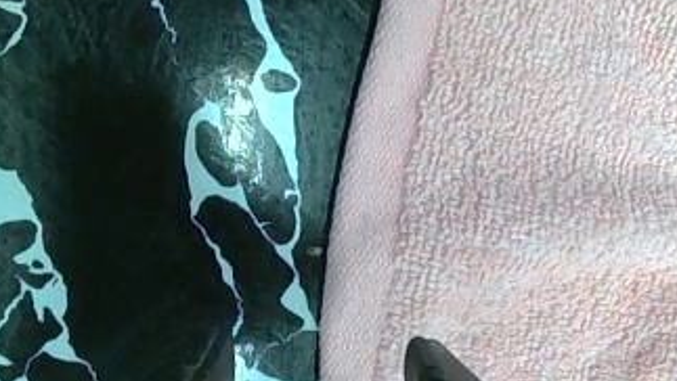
Relative to my gripper, is the salmon-pink terry towel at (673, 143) on the left or the right? Answer in a sentence.
Answer: In the photo, the salmon-pink terry towel is found to the right of the gripper.
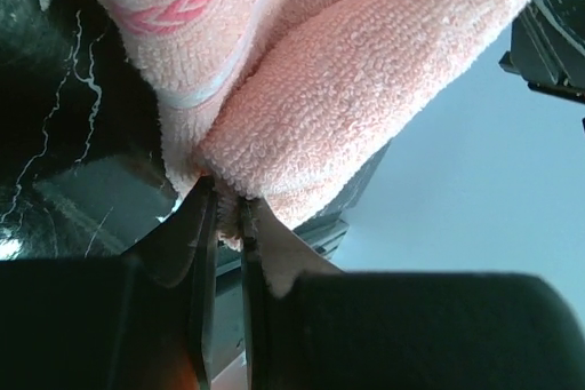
Relative to my gripper, is the towel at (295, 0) on the left or the right? Answer in a sentence.
Answer: In the photo, the towel is found to the right of the gripper.
